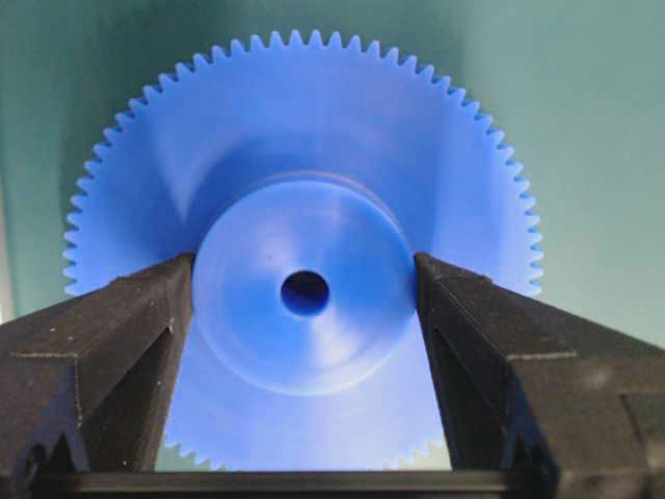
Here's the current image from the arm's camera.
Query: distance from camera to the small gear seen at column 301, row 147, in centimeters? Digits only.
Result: 15.5
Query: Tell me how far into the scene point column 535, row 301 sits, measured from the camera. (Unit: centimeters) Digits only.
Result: 12.5
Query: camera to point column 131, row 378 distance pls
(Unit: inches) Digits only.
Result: 5.2
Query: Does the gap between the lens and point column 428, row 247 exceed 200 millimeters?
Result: No
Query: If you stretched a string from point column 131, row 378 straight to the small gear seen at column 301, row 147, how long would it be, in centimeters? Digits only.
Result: 6.4
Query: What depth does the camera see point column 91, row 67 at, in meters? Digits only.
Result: 0.167
